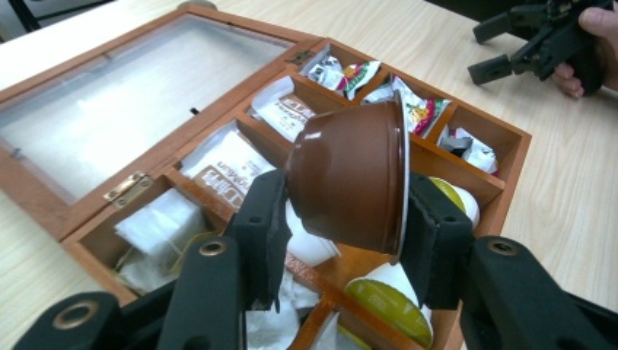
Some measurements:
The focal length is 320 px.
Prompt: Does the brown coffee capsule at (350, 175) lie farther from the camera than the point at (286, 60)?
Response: No

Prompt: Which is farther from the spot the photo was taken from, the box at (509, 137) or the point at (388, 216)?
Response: The box at (509, 137)

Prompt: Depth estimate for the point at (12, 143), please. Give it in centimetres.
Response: 24.5 centimetres

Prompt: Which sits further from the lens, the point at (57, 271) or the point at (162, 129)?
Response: The point at (162, 129)

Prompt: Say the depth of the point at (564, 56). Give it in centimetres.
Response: 31.7 centimetres

